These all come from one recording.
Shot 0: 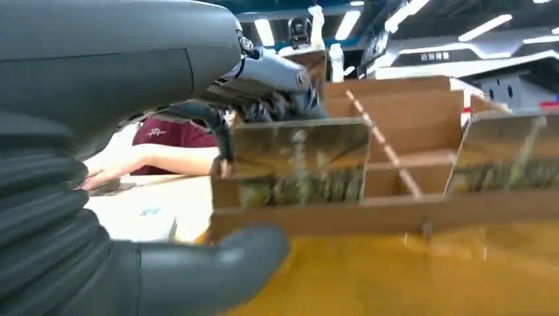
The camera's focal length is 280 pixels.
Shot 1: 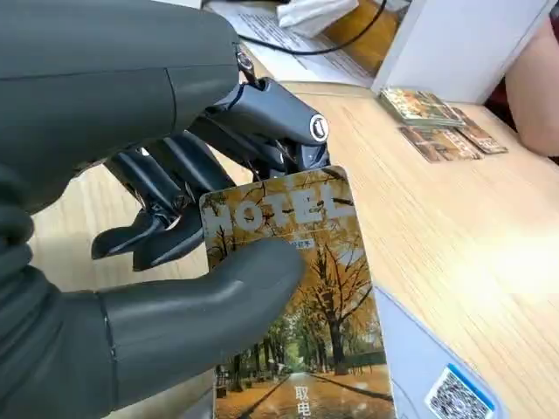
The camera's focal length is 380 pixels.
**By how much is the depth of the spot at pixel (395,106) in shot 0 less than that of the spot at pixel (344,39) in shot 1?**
16.2 cm

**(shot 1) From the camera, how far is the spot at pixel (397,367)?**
13.9 cm

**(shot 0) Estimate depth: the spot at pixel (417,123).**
27.2 cm

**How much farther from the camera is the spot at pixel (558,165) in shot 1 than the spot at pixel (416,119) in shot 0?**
15.8 cm

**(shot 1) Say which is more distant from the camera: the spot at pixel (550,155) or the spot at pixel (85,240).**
the spot at pixel (550,155)

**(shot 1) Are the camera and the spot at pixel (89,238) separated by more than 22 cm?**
no

